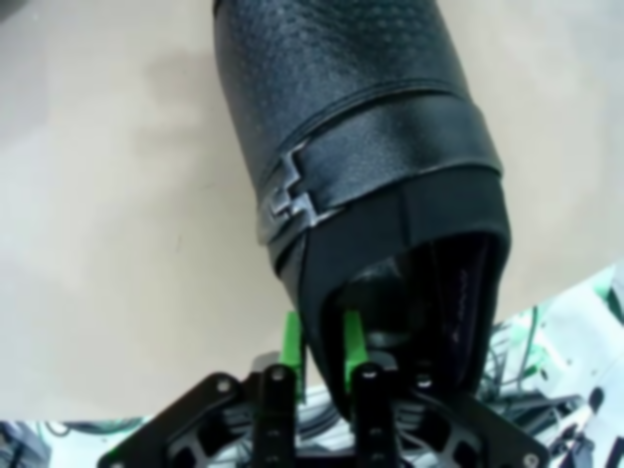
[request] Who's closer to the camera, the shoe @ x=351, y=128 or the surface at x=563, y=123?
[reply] shoe @ x=351, y=128
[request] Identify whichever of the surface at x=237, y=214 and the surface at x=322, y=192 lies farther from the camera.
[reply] surface at x=237, y=214
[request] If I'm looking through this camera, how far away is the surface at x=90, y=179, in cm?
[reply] 15.1
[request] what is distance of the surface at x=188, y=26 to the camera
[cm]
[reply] 13.0
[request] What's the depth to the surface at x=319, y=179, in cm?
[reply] 9.2
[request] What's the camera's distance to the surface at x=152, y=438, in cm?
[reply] 7.6
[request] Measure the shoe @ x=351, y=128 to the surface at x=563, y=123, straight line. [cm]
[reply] 19.0
